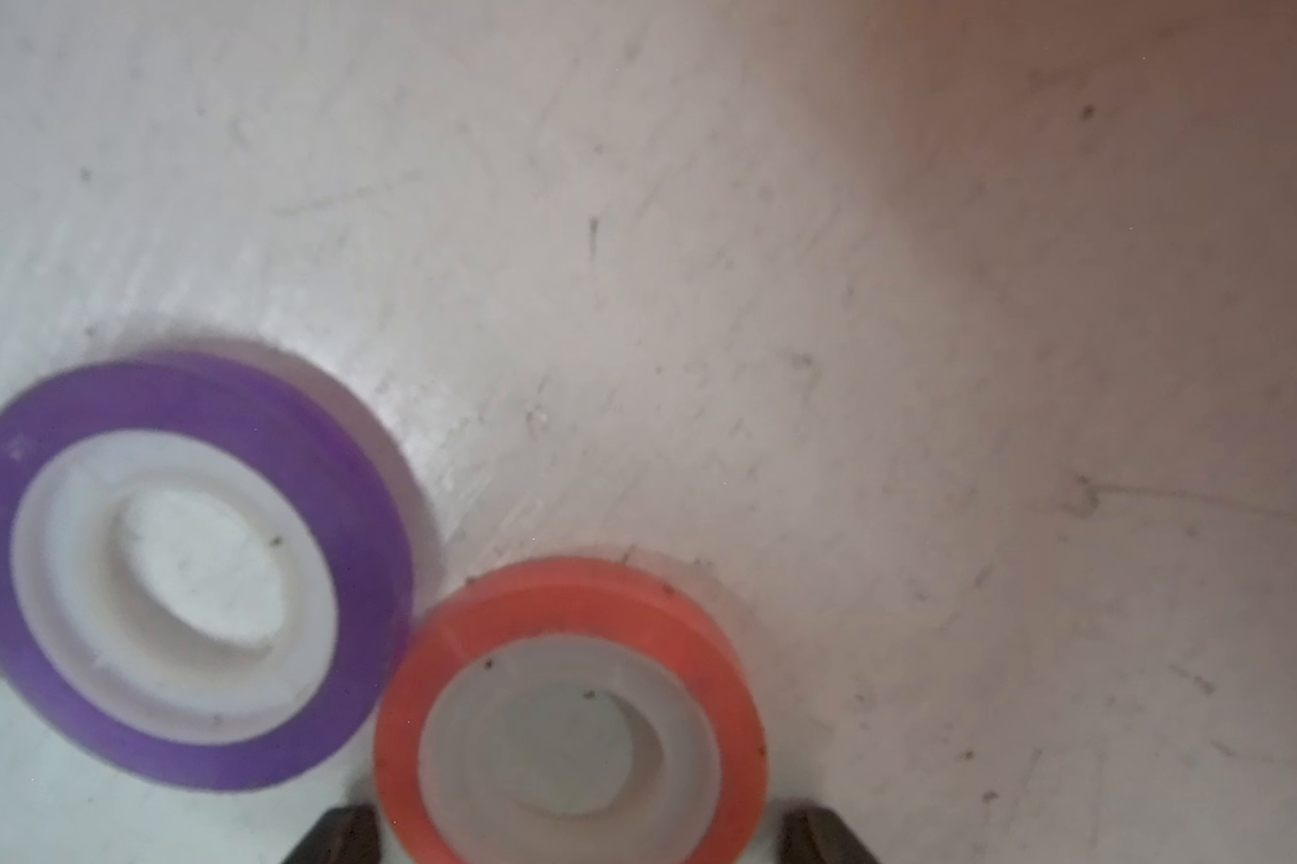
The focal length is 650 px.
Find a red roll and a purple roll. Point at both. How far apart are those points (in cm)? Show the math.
Red roll: at (569, 744), depth ≈ 9.5 cm
Purple roll: at (179, 573), depth ≈ 8.8 cm
Gap in the image plane ≈ 5.8 cm
Depth gap = 9.5 - 8.8 = 0.7 cm
Total distance = √(gap in the image plane² + depth gap²) = √(5.8² + 0.7²) = 5.8 cm
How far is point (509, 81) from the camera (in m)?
0.069
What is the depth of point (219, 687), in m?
0.091
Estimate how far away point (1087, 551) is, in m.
0.083
